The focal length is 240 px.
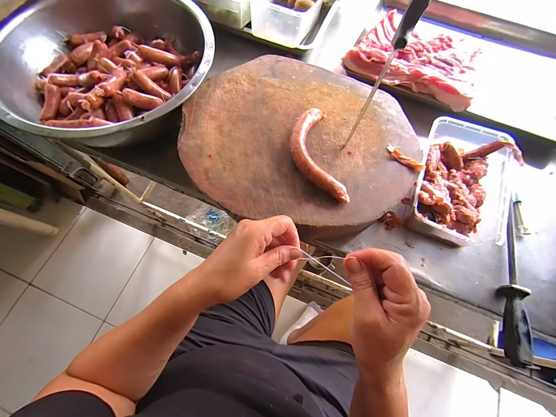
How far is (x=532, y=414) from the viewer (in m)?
0.91

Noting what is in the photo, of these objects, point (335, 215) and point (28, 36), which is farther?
point (28, 36)

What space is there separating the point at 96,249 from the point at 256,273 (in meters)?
1.37

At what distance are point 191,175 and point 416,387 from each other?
117.0cm

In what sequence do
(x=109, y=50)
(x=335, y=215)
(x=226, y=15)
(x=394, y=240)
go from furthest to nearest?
1. (x=226, y=15)
2. (x=109, y=50)
3. (x=394, y=240)
4. (x=335, y=215)

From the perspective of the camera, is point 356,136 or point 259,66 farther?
point 259,66

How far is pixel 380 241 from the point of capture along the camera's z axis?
0.53m

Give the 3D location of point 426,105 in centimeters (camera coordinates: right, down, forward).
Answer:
(43.8, -30.2, 72.0)

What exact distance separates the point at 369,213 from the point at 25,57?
80.0cm

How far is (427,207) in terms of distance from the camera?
0.48 m

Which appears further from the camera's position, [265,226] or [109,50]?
[109,50]

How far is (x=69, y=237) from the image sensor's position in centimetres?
120.3

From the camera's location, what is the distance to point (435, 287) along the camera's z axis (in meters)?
0.46

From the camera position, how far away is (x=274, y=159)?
0.46 meters

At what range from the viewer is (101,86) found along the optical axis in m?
0.48

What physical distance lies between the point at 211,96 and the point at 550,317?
77.8 cm

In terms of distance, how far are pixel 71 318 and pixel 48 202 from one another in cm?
57.7

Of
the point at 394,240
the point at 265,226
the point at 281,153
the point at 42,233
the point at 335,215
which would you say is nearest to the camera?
the point at 265,226

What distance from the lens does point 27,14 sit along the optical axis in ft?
1.68

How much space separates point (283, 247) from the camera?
27.8 cm

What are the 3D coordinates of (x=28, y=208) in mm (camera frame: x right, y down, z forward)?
(-1173, 1, 1151)

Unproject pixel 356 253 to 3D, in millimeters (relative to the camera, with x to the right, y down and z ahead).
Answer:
(76, 44, 237)

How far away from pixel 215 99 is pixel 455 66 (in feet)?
1.93
